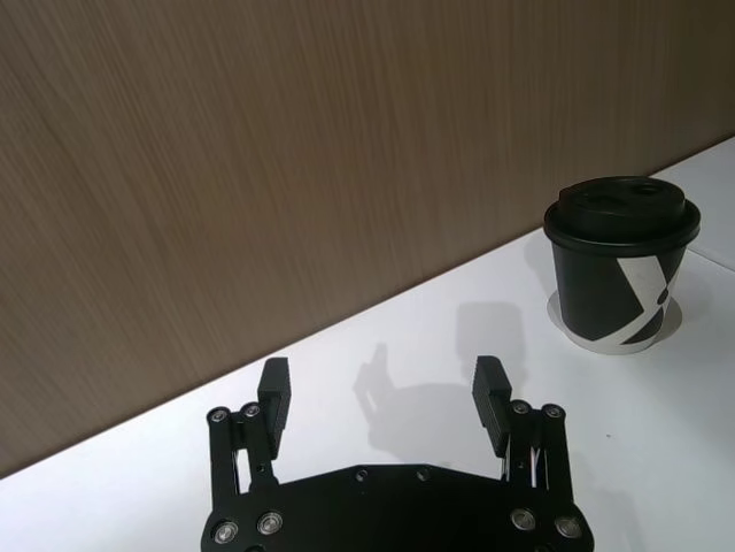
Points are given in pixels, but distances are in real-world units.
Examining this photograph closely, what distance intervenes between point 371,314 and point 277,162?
0.16 meters

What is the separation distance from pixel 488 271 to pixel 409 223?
0.09 metres

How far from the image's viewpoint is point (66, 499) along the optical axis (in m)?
0.31

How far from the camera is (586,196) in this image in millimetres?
291

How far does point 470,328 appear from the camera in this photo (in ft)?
1.24

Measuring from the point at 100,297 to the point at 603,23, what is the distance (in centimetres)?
51.1

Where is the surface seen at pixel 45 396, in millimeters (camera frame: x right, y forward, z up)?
(-237, 331, -87)

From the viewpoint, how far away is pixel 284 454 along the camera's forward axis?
0.998 feet

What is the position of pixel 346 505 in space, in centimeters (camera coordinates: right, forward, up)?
(-0.5, 11.0, -5.6)

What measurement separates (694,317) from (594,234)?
0.13 m

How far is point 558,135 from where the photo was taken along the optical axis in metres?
0.47

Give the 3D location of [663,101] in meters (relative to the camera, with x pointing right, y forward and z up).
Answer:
(0.345, 0.520, 0.205)

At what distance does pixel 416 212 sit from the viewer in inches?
16.59

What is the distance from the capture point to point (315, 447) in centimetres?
30.3

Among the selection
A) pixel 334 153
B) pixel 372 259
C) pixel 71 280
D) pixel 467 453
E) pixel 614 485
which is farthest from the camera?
pixel 372 259

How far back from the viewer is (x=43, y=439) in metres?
0.34

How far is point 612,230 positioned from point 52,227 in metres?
0.35

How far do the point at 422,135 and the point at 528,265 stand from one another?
164 millimetres

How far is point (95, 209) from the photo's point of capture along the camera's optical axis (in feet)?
0.99

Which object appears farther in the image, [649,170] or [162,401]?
[649,170]

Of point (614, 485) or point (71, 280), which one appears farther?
point (71, 280)

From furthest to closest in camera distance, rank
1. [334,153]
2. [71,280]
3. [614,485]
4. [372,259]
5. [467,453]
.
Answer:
1. [372,259]
2. [334,153]
3. [71,280]
4. [467,453]
5. [614,485]

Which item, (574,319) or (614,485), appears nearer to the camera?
(614,485)
